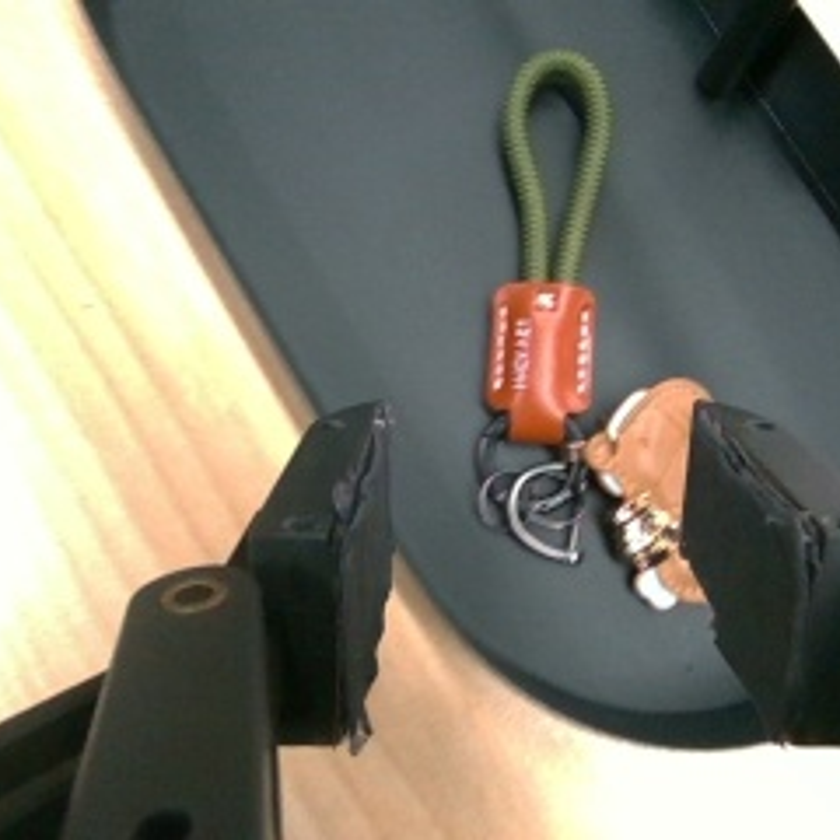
Q1. What does the orange tag measure lengthwise? A rough figure will do.
A1. 4 centimetres.

Q2. Across, is the orange tag bigger than 1 centimetre?
A2. Yes.

Q3. Checking: how far is the black oval tray at (782, 278) from the orange tag at (540, 358)? A rough figure will do.
A3. 8 centimetres.

